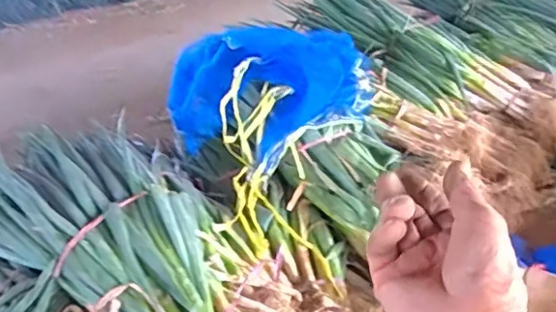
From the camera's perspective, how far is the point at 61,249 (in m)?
1.211

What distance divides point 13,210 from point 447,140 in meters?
1.278

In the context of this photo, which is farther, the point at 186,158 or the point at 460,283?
the point at 186,158

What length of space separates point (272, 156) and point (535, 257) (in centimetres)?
73.2

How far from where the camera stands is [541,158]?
1.927 metres

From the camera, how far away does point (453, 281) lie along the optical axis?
1.022ft

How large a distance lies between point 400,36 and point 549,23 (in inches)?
35.01

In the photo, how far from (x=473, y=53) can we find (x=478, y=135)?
562 mm

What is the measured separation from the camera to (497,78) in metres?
2.037

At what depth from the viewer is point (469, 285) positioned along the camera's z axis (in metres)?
0.303

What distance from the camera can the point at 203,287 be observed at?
1092 mm

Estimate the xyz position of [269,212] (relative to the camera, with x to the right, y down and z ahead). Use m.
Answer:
(-0.022, 0.150, 1.458)

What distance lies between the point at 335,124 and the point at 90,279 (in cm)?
75.0

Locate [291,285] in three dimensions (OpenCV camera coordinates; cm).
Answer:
(3.2, 31.2, 132.3)

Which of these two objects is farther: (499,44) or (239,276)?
(499,44)

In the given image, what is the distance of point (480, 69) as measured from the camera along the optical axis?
206.2 cm

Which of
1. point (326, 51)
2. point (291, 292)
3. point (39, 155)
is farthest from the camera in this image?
point (326, 51)

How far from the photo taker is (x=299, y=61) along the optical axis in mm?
1502

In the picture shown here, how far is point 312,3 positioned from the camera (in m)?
2.491

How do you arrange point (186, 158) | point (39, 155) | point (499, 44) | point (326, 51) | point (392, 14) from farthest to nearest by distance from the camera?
point (499, 44)
point (392, 14)
point (186, 158)
point (326, 51)
point (39, 155)

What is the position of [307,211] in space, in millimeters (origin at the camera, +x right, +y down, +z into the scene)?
(78, 148, 1459)

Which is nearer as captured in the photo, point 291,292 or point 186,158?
point 291,292

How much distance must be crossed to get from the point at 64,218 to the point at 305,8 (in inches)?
62.69
